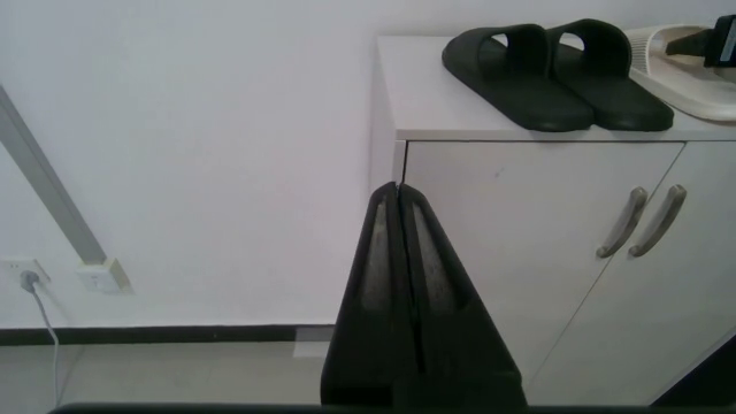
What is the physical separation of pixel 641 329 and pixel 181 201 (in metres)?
0.62

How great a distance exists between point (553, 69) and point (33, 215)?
719 mm

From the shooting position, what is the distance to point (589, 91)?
27.7cm

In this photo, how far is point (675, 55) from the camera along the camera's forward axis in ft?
1.09

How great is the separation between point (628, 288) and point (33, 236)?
0.82 metres

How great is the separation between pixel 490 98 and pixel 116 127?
0.47m

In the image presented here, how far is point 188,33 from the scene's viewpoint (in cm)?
42.5

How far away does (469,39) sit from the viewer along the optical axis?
0.30 metres

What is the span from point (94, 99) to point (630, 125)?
0.56 metres

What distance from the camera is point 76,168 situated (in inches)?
20.50

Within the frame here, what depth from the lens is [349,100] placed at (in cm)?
47.5

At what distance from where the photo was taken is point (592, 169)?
275 mm

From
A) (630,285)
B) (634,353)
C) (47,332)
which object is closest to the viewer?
(630,285)

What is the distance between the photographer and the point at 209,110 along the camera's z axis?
0.48 m

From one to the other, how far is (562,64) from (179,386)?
31.72 inches

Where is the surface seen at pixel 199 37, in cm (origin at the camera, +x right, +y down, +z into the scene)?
(-19.1, -19.8, 42.8)

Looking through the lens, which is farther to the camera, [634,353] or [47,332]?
[47,332]

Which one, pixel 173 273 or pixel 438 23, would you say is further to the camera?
pixel 173 273

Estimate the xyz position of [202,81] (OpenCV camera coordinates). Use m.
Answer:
(-0.199, -0.157, 0.456)

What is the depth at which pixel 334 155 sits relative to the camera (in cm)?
52.3

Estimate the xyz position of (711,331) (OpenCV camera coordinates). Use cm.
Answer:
(40.5, 14.3, 43.7)

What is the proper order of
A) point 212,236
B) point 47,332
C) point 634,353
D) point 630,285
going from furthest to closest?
point 47,332
point 212,236
point 634,353
point 630,285

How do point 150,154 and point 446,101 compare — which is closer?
point 446,101
